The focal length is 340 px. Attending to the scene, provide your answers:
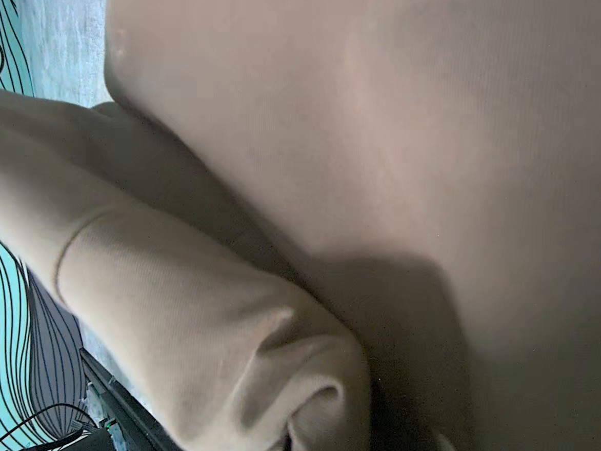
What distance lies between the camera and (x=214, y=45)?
3.74 inches

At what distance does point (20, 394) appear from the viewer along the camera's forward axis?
611 mm

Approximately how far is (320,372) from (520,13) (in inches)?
2.78

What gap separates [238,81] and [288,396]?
0.236 feet

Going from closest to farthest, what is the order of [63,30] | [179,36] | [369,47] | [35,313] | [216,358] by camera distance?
[369,47], [216,358], [179,36], [63,30], [35,313]

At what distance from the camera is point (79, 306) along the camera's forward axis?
0.093m

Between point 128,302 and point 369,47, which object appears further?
point 128,302

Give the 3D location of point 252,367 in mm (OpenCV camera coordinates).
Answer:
(-10, 29, 78)

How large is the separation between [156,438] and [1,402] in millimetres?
453

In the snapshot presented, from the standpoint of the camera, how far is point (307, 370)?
0.076 metres

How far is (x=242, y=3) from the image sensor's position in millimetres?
83

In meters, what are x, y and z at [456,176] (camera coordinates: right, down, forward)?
(0.028, -0.008, 0.058)

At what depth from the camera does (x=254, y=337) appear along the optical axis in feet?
0.264

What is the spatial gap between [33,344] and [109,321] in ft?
2.196

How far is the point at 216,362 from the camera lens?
0.269 ft

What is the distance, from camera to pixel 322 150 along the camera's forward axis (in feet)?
0.249

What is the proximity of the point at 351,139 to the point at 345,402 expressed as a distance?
0.167 ft

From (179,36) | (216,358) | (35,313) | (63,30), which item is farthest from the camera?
(35,313)

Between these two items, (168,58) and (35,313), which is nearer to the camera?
(168,58)

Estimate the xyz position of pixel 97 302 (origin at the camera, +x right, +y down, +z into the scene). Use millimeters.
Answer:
(-49, 17, 90)

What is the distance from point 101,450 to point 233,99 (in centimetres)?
41.0

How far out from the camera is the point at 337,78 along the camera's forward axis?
0.220 ft

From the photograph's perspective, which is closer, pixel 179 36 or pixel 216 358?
pixel 216 358
